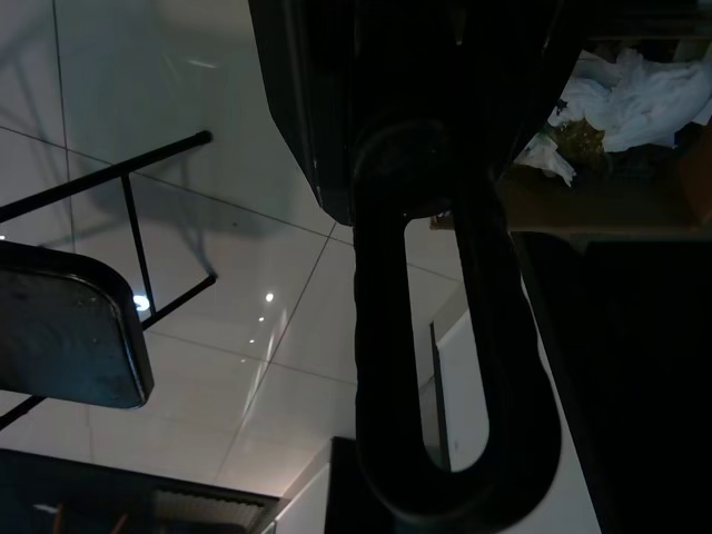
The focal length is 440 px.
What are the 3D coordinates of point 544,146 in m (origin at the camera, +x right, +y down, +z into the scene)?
(0.297, -0.197, 0.696)

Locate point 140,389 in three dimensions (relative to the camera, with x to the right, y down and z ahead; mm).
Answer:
(-371, 205, 758)

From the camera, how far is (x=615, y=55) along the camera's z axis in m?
0.605

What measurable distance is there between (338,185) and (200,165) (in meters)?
0.865

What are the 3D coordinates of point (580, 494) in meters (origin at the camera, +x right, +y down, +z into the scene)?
(0.303, 0.302, 0.592)

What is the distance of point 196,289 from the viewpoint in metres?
1.029

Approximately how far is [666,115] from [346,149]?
0.722m

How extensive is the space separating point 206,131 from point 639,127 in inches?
27.94

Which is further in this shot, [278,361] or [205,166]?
[278,361]

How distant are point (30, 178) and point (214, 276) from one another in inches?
16.23

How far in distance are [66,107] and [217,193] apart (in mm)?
296

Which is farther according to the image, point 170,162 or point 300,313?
point 300,313

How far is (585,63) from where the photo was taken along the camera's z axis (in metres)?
0.608

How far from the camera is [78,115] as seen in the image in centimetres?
80.3

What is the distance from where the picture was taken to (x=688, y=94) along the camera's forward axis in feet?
1.953

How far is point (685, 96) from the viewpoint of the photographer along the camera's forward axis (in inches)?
23.49

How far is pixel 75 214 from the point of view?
0.936 metres

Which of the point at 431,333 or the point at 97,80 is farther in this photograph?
the point at 431,333

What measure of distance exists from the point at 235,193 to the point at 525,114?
2.911 ft

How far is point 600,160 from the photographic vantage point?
30.13 inches

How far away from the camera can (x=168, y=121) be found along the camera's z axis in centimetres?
81.2
